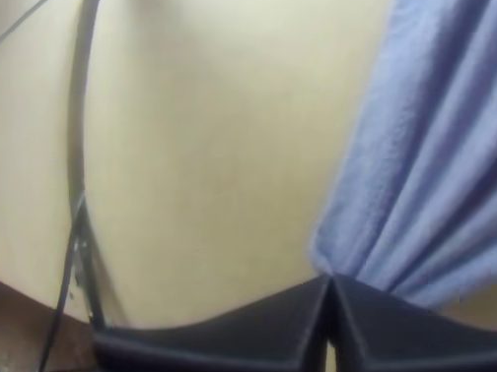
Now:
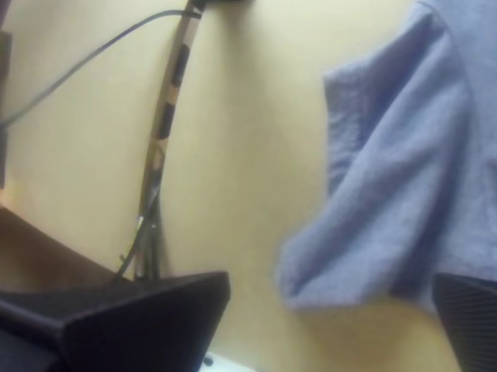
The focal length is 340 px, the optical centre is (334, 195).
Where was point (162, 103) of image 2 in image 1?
[73, 86]
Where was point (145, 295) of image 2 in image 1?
on the gripper
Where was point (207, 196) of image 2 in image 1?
[134, 185]
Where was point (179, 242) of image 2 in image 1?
[119, 259]
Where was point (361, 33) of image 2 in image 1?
out of view
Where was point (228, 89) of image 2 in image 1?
[138, 36]
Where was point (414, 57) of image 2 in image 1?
out of view
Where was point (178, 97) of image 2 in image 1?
[88, 71]
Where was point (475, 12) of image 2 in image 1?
out of view
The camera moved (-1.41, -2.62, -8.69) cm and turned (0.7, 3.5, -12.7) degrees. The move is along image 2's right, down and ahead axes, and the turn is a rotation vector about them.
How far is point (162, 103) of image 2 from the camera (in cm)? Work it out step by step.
Match in image 1: (73, 86)
Lens distortion: too large to triangulate
Depth by eye ≈ 22.7 cm
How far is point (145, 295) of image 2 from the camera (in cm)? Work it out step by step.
Match in image 1: it moves with the camera, so can't triangulate
Depth by eye ≈ 6.1 cm
